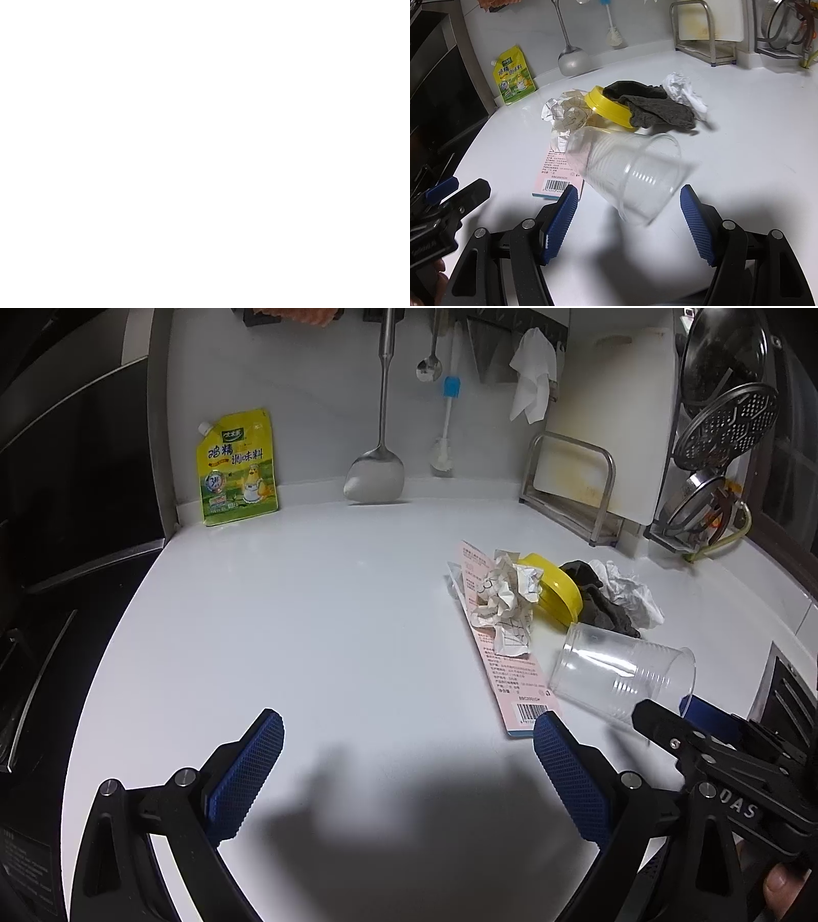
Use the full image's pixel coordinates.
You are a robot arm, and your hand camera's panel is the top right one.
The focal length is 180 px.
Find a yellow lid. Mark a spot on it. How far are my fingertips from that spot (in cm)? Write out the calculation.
Where the fingertips would meet: at (630, 195), depth ≈ 12.9 cm
Yellow lid: at (605, 108), depth ≈ 19.9 cm
Ahead = object depth - fingertip depth = 19.9 - 12.9 = 7.0 cm
Right of the fingertips ≈ -2.8 cm
Down from the fingertips ≈ -8.0 cm
Straight-line distance = √(ahead² + right² + down²) = √(7.0² + (-2.8)² + (-8.0)²) = 11.0 cm
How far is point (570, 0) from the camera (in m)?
0.38
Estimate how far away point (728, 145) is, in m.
0.18
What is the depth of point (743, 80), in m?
0.29
